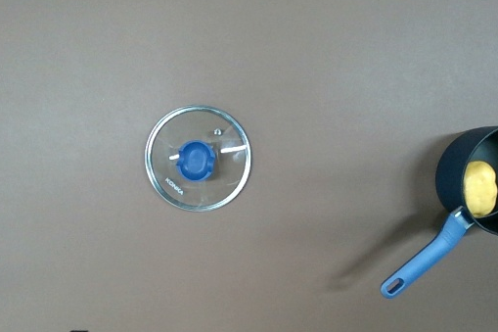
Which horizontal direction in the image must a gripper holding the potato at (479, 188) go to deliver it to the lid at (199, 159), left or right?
left
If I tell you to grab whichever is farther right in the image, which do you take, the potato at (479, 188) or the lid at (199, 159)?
the potato
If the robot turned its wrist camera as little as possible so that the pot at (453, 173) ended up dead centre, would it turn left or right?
right
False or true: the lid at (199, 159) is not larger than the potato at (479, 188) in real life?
false
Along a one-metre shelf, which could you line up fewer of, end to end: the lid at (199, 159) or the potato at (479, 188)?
the lid
